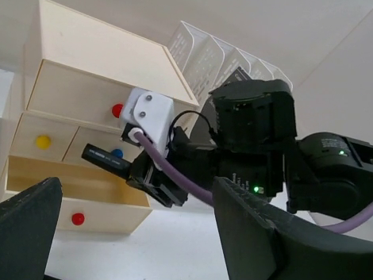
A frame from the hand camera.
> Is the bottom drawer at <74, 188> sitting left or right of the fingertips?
Left
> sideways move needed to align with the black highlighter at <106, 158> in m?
0.042 meters to the left
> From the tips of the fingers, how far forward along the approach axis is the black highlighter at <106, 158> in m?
Around 0.146 meters
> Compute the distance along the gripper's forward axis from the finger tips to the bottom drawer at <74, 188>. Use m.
Around 0.205 meters
